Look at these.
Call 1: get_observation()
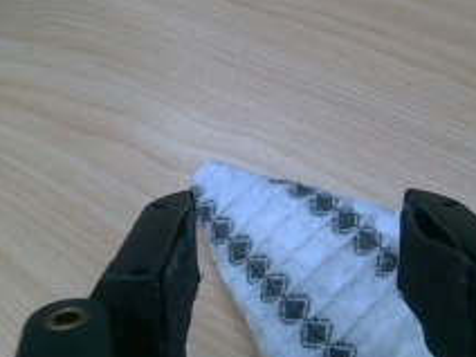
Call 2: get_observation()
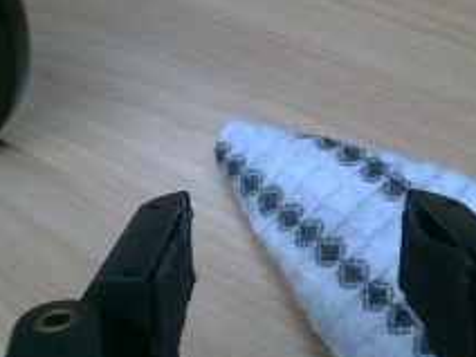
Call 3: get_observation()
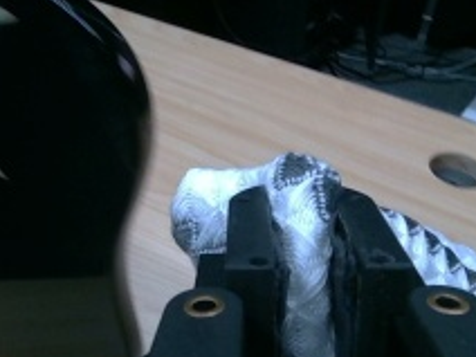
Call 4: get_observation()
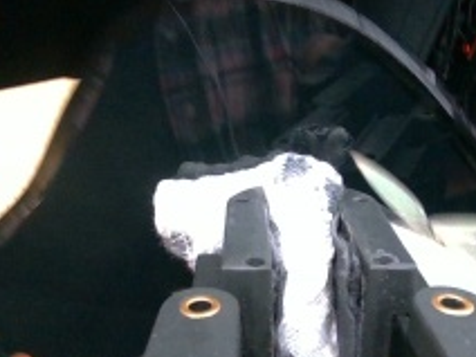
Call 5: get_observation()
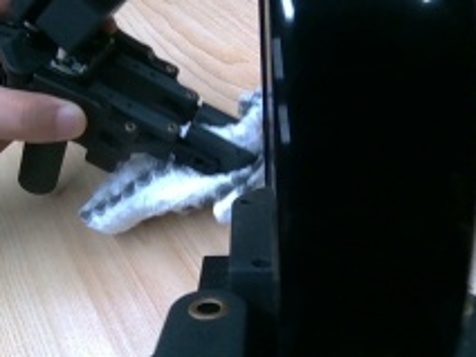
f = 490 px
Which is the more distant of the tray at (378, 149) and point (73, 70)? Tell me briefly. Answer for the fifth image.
Point (73, 70) is more distant.

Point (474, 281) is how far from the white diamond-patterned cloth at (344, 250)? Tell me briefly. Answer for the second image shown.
About 3.7 in, straight-line.

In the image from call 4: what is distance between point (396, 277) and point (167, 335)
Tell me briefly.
Looks like 1.4 in.

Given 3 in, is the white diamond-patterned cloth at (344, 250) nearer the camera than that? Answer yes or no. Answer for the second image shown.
no

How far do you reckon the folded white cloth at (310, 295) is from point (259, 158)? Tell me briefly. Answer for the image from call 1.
Close to 2.8 in.

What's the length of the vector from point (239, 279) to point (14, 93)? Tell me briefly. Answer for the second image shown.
Looks like 4.4 in.

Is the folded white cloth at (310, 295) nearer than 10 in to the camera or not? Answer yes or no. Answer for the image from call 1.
yes

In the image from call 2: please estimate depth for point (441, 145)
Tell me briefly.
I'd estimate 8.0 in.

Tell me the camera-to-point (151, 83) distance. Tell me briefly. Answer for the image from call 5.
It's 10.1 in away.

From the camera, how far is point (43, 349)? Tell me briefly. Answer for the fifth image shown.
Roughly 10.2 in.

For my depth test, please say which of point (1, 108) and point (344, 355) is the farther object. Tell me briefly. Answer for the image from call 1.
Point (1, 108).

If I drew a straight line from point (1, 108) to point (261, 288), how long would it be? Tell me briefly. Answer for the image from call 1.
Looks like 6.5 in.

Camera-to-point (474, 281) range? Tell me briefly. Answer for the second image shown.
About 2.8 in from the camera.

